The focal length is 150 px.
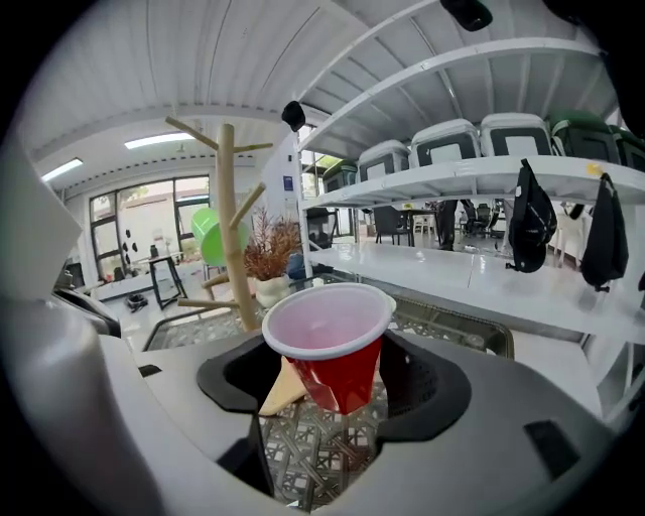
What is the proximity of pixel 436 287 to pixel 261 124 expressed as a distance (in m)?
3.449

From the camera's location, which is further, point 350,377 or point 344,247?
point 344,247

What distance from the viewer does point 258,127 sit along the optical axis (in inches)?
87.13

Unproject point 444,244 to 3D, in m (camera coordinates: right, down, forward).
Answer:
(1.802, -0.195, 2.074)

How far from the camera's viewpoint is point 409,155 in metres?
0.563

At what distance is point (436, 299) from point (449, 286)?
0.073 m

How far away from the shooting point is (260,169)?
3585 millimetres

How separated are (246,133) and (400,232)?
3.382 metres

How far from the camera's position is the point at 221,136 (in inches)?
4.95

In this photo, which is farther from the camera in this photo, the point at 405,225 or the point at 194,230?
the point at 405,225

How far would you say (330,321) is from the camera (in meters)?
0.100

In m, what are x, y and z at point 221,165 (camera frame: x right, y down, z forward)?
(-0.121, -0.101, 0.133)

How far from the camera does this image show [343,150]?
3.448 ft

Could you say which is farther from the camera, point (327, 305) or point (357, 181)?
point (357, 181)

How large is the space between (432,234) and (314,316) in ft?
14.763

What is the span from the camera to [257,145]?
0.561 feet

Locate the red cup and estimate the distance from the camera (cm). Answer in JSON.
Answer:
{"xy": [328, 338], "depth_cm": 9.9}

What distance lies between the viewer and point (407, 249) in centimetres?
100.9
